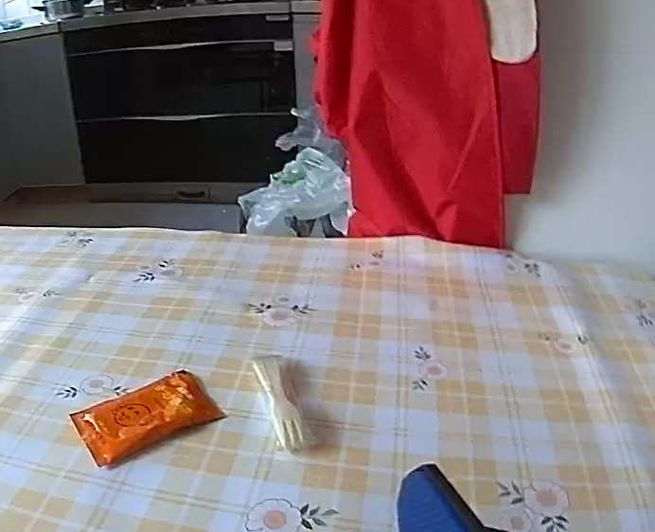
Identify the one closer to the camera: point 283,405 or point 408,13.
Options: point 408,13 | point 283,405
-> point 283,405
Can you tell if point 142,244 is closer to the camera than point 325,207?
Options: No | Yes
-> Yes
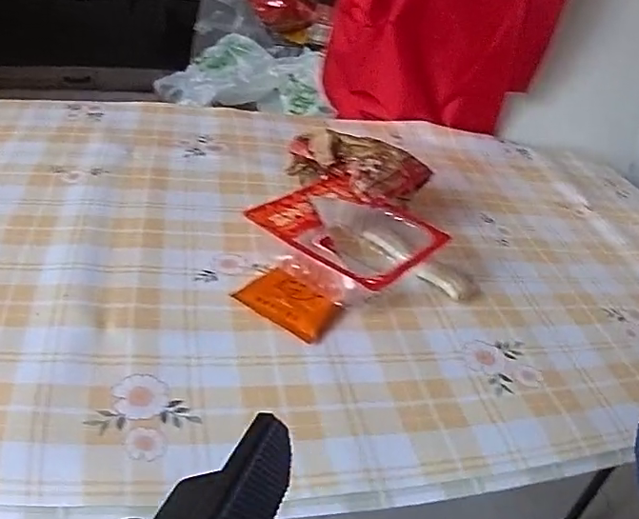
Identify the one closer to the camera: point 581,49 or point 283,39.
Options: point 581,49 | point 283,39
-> point 581,49
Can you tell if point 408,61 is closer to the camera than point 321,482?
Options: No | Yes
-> No
